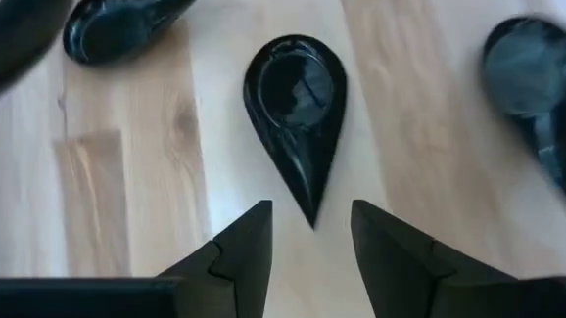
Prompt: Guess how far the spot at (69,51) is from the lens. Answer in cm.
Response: 18 centimeters.

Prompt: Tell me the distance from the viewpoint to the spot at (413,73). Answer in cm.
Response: 16 centimeters.

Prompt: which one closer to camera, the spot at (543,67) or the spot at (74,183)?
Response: The spot at (543,67).

